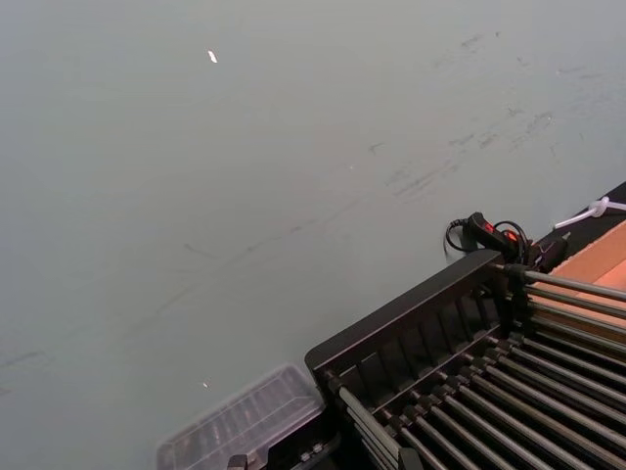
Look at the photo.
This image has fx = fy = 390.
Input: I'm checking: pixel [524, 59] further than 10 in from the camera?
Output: Yes
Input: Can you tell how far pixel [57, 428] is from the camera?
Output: 39.6 cm from the camera.
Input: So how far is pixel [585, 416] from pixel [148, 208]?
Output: Straight line: 40.7 cm.
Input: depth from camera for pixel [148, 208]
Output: The camera is 37.0 cm from pixel [148, 208].
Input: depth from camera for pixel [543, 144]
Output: It's 53.1 cm away.
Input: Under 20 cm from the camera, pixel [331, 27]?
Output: No
